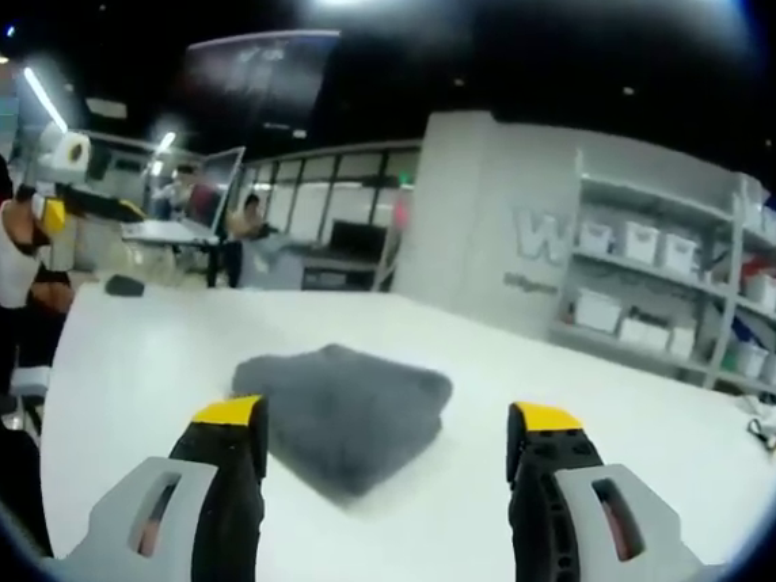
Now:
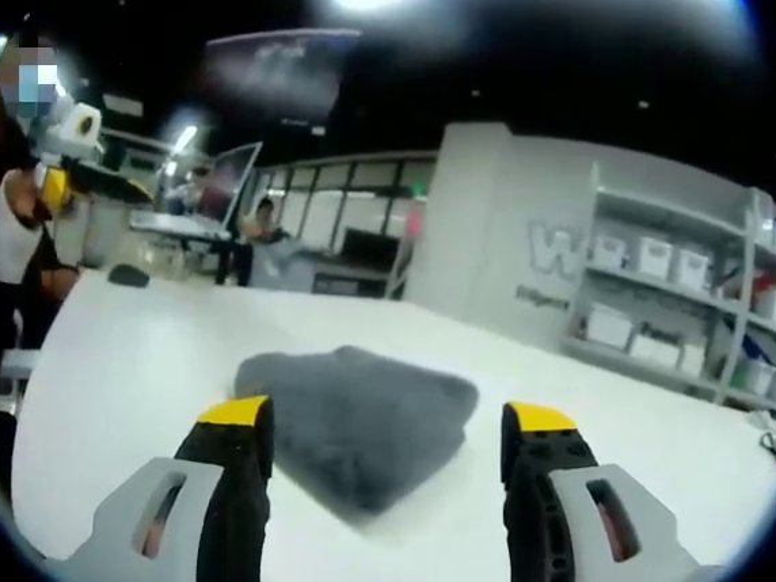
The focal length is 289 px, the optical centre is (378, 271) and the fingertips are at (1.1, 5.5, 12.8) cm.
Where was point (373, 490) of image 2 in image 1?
[355, 474]
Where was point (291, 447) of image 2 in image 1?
[284, 438]
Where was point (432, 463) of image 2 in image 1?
[409, 451]
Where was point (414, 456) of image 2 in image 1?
[392, 444]
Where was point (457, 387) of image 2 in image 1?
[433, 381]
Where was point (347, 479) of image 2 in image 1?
[333, 465]
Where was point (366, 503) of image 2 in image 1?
[351, 486]
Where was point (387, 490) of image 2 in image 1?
[368, 475]
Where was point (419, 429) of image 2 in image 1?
[396, 420]
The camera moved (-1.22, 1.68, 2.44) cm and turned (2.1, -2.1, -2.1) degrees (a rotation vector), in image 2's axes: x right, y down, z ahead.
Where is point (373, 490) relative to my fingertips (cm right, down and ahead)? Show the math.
In image 1: (355, 474)
Lens distortion: too large to triangulate
Estimated depth ≈ 14.4 cm
Right of the camera ≈ -0.3 cm
Down from the camera ≈ 13.8 cm
Offset = (right, down, depth) − fingertips = (-0.3, 13.8, 14.4) − (1.1, 5.5, 12.8) = (-1.4, 8.3, 1.6) cm
Between the fingers? no
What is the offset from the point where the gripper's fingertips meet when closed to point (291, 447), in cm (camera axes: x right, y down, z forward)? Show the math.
In image 1: (284, 438)
Lens distortion: too large to triangulate
Estimated depth ≈ 17.6 cm
Right of the camera ≈ -6.4 cm
Down from the camera ≈ 12.8 cm
Offset = (right, down, depth) − fingertips = (-6.4, 12.8, 17.6) − (1.1, 5.5, 12.8) = (-7.5, 7.3, 4.8) cm
Between the fingers? no
